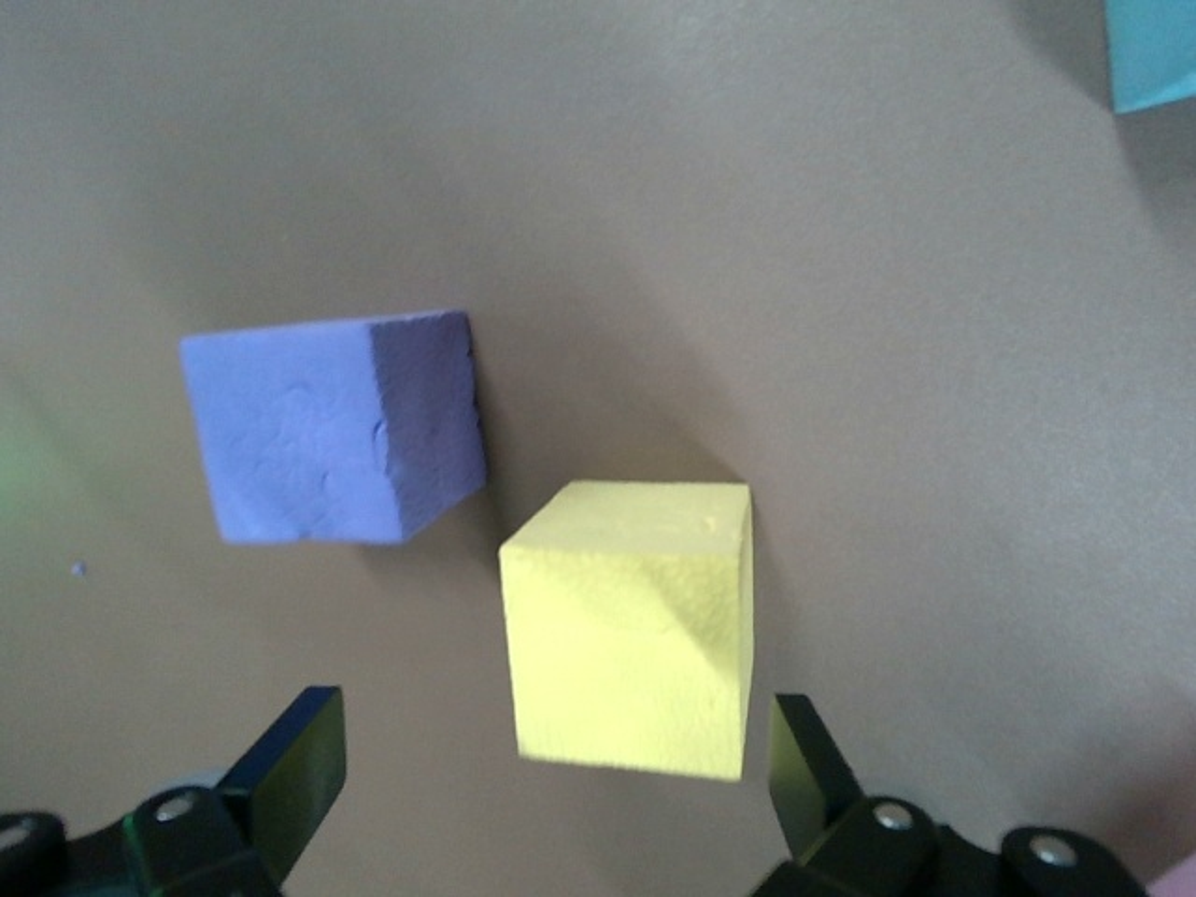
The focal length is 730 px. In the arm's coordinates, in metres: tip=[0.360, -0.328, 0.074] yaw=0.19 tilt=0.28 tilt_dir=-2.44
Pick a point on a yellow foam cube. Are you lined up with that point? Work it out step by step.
Yellow foam cube: pixel (628, 574)
Where the gripper would land: (580, 688)
Error right in the image ≈ 0.013 m
Error up in the image ≈ 0.031 m
Image right, in the arm's axes = (cos(yaw), sin(yaw)) = (cos(0.19), sin(0.19)) = (0.982, 0.189)
Image up, in the arm's axes = (-sin(yaw), cos(yaw)) = (-0.189, 0.982)
Move = error right × image right + error up × image up = 0.013 × (0.982, 0.189) + 0.031 × (-0.189, 0.982) = (0.007, 0.033) m
New position = tip + move = (0.360, -0.328) + (0.007, 0.033) = (0.367, -0.295) m
Distance to move = √(0.007² + 0.033²) = 0.034 m
Lined up (within 0.02 m)? 0.034 ≥ 0.02, so no
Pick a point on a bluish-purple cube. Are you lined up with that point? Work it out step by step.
Bluish-purple cube: pixel (339, 428)
Where the gripper would land: (580, 688)
Error right in the image ≈ -0.063 m
Error up in the image ≈ 0.063 m
Image right, in the arm's axes = (cos(yaw), sin(yaw)) = (cos(0.19), sin(0.19)) = (0.982, 0.189)
Image up, in the arm's axes = (-sin(yaw), cos(yaw)) = (-0.189, 0.982)
Move = error right × image right + error up × image up = -0.063 × (0.982, 0.189) + 0.063 × (-0.189, 0.982) = (-0.074, 0.050) m
New position = tip + move = (0.360, -0.328) + (-0.074, 0.050) = (0.286, -0.278) m
Distance to move = √((-0.074)² + 0.050²) = 0.089 m
Lined up (within 0.02 m)? 0.089 ≥ 0.02, so no
